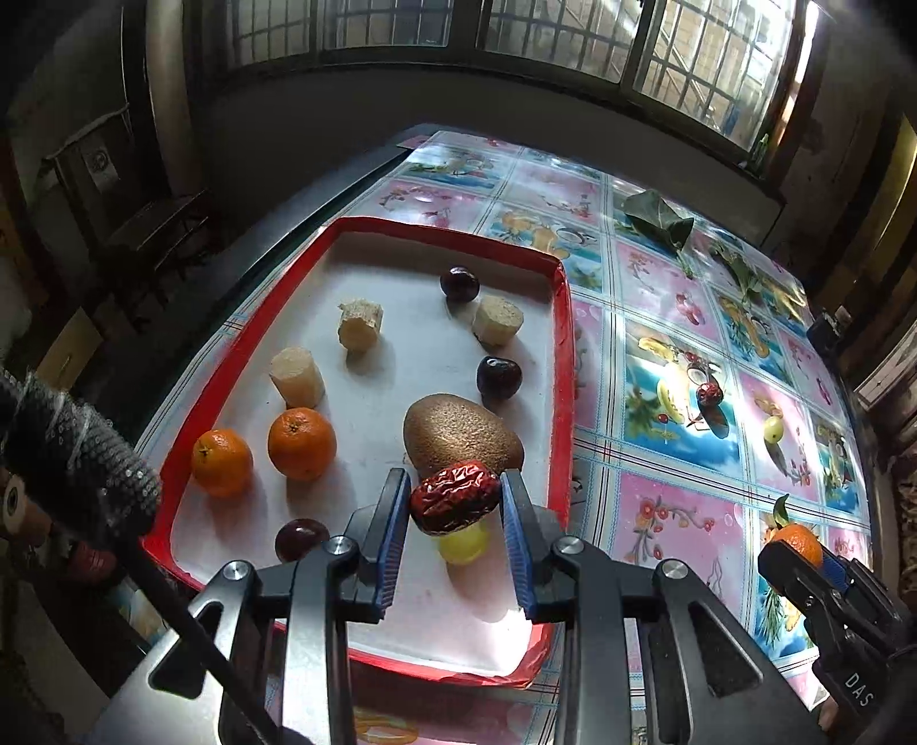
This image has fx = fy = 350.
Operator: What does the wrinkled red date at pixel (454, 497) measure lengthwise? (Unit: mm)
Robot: 31
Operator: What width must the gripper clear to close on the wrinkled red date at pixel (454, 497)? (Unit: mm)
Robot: 21
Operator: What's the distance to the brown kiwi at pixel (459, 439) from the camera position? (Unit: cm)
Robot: 15.7
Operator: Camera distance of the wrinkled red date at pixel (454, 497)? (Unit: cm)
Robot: 10.7
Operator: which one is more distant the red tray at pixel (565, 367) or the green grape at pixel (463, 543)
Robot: red tray
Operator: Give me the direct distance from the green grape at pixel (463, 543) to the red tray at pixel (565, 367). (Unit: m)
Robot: 0.124
